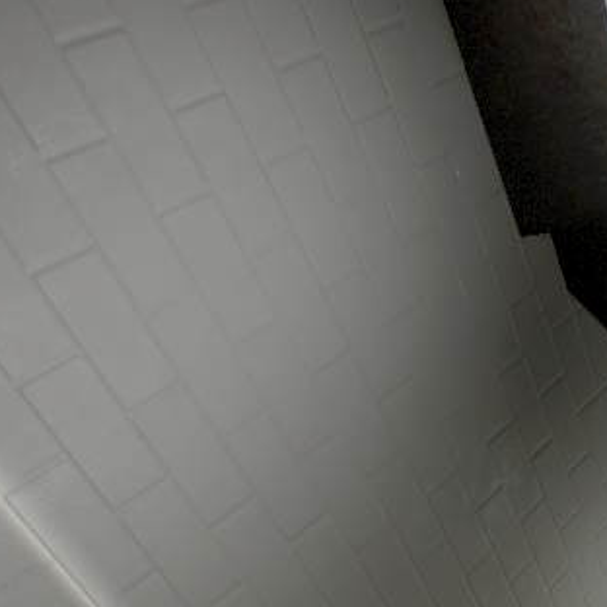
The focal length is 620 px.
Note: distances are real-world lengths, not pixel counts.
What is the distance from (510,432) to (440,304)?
2.01ft

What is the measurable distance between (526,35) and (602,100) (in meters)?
0.31

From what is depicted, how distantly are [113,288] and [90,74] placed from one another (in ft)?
1.61

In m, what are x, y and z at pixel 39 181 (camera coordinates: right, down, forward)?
(-0.58, -0.25, 1.64)

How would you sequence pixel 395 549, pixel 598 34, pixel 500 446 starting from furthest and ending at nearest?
pixel 500 446 → pixel 395 549 → pixel 598 34

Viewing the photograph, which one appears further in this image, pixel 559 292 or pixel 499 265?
pixel 559 292

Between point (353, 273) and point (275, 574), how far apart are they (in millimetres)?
967

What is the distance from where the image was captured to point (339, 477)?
1.95 meters

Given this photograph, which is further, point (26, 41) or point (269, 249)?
point (269, 249)

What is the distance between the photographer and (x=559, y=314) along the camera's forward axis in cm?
243

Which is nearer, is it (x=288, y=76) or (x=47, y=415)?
(x=47, y=415)

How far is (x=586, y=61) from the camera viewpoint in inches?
71.9

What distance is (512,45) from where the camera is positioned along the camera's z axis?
202 centimetres

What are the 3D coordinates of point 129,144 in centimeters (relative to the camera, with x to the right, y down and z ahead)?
(-40, -36, 173)

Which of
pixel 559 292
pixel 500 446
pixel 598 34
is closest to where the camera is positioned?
pixel 598 34

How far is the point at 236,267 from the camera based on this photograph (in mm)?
1833

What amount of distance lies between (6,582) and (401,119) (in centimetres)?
171

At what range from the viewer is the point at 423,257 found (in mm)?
2123

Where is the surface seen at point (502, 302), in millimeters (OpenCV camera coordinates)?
(755, 0, 2288)

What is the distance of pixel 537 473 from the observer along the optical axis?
2.37 meters

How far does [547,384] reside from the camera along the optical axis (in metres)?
2.40

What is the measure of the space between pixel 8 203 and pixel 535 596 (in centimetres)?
230

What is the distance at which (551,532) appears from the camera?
2404 millimetres
